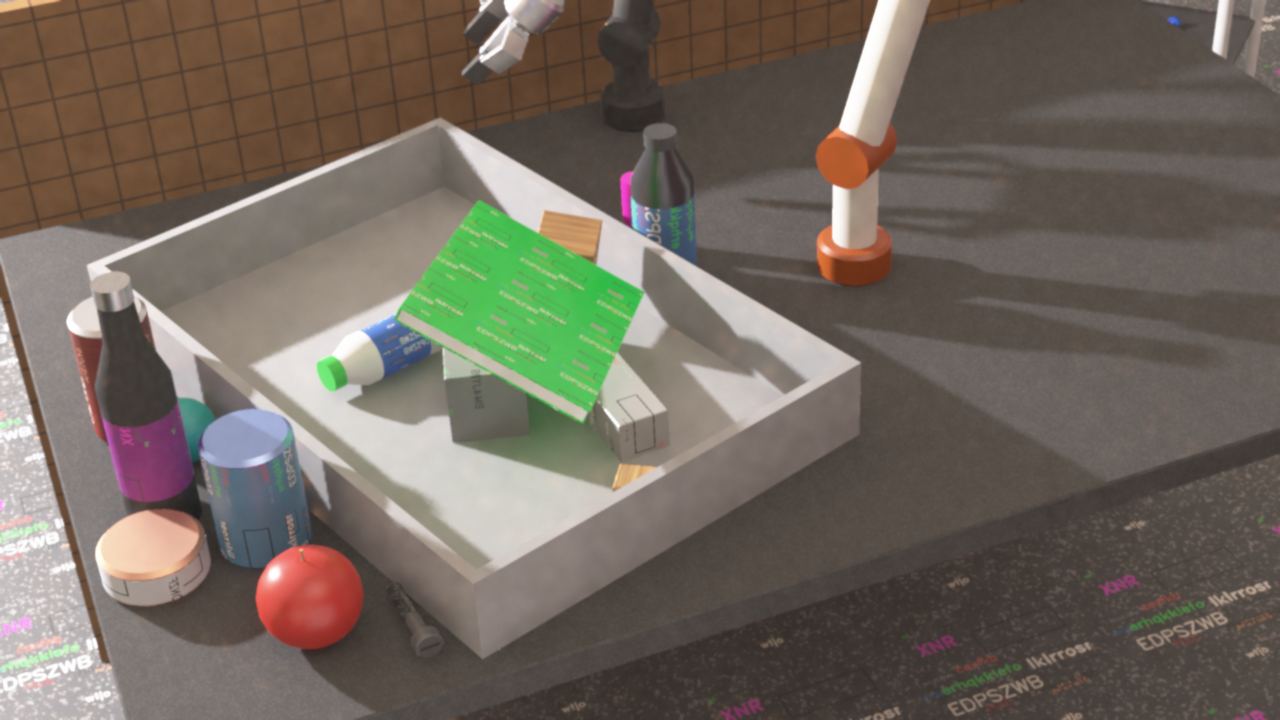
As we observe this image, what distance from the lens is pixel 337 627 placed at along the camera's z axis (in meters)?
1.476

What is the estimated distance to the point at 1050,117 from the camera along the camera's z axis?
2.129m

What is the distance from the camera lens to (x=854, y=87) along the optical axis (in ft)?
5.828

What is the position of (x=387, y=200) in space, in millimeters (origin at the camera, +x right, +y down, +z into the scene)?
(-257, -162, 2019)

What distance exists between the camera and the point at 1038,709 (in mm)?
2307

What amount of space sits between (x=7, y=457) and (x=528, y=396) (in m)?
1.309

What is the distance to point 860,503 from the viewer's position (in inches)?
63.69

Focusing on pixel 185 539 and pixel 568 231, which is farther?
pixel 568 231

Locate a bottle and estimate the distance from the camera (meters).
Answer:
(140, 408), 1.545 meters

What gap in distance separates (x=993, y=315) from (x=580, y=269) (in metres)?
0.388

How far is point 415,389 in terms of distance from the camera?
69.68 inches

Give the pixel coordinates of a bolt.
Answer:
[422, 633]

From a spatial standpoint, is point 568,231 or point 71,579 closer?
point 568,231

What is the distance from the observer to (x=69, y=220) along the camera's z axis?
211.5cm

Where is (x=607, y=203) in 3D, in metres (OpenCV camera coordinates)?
(-0.033, -0.159, 2.024)

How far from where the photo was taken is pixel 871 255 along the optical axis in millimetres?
1860

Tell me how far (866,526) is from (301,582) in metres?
0.451

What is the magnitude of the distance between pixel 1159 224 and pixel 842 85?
0.425 metres

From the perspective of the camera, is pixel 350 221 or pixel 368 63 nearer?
pixel 350 221
